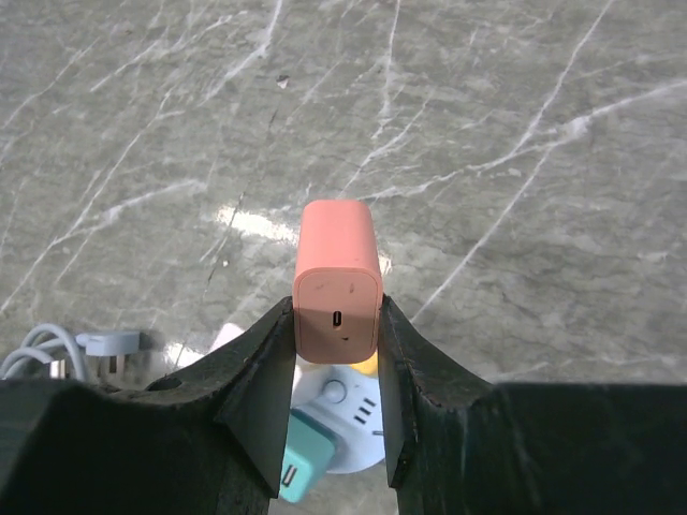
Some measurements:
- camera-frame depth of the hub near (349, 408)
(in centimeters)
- 25 centimeters
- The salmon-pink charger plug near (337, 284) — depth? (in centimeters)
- 13 centimeters
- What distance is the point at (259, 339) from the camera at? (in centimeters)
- 10 centimeters
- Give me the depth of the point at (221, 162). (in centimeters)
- 36 centimeters
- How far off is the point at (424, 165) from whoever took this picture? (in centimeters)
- 32 centimeters
